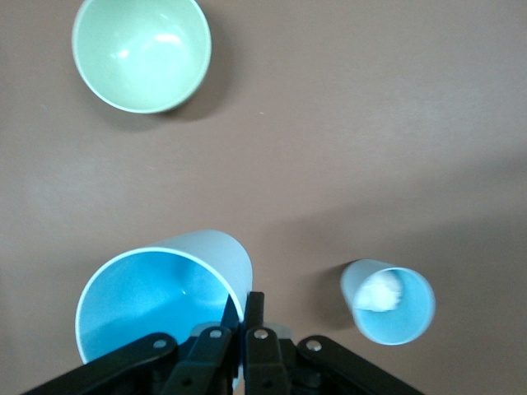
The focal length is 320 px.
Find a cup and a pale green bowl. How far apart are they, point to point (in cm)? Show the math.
Cup: at (399, 325), depth ~ 32.7 cm
Pale green bowl: at (142, 53), depth ~ 35.5 cm
Difference across the image ~ 40.4 cm
Depth difference = 35.5 - 32.7 = 2.8 cm
Distance = sqrt(difference across the image**2 + depth difference**2) = sqrt(40.4**2 + 2.8**2) = 40.5 cm
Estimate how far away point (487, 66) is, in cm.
37.4
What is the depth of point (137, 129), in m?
0.370
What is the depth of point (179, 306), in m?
0.199
